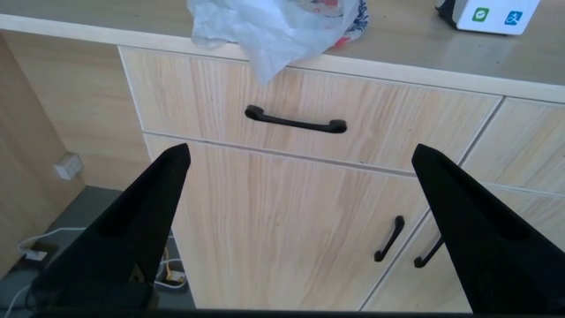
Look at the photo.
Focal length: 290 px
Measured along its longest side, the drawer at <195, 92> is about 43cm.
